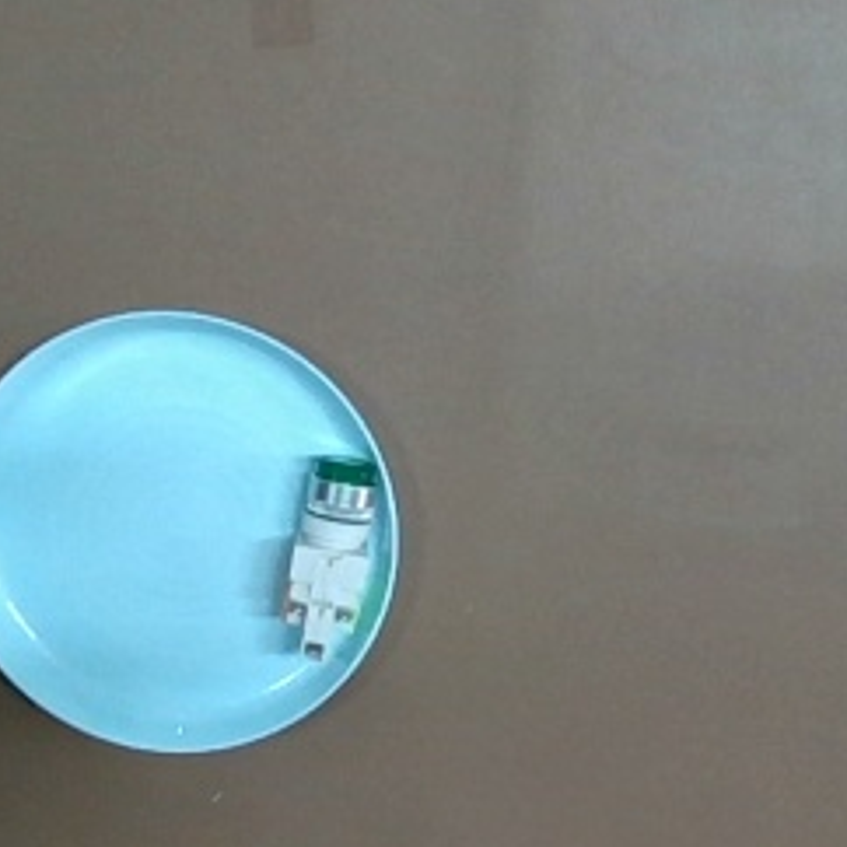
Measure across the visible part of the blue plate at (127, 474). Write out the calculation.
True span ≈ 18.3 cm
Edges: (171, 313), (171, 750)
Span in the image = 750 − 313 = 437 px
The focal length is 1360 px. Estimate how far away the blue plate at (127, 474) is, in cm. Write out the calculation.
Depth = focal length × true span / span in the image = 1360 × 18.3 / 437 = 57.0 cm
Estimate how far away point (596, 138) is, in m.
0.538
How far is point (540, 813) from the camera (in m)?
0.601
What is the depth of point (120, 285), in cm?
54.9
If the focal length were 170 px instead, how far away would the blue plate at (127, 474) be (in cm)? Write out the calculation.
Depth = focal length × true span / span in the image = 170 × 18.3 / 437 = 7.1 cm
